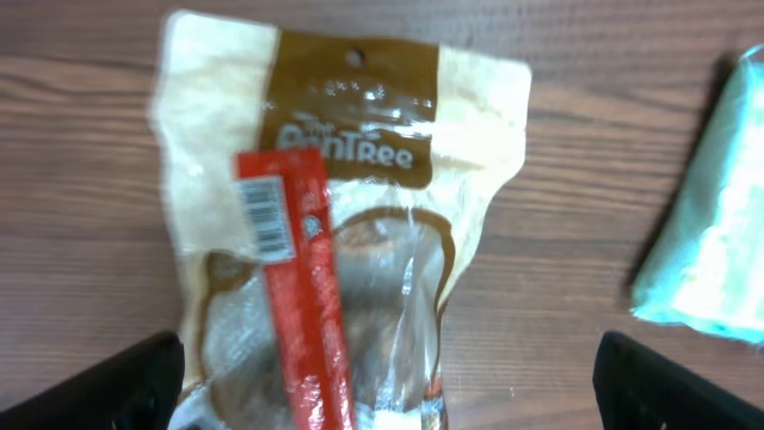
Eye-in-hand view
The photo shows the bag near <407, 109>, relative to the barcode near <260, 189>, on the right.
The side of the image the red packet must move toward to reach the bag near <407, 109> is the right.
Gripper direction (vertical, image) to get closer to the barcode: up.
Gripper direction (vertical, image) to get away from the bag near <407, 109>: down.
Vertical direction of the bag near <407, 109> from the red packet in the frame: up
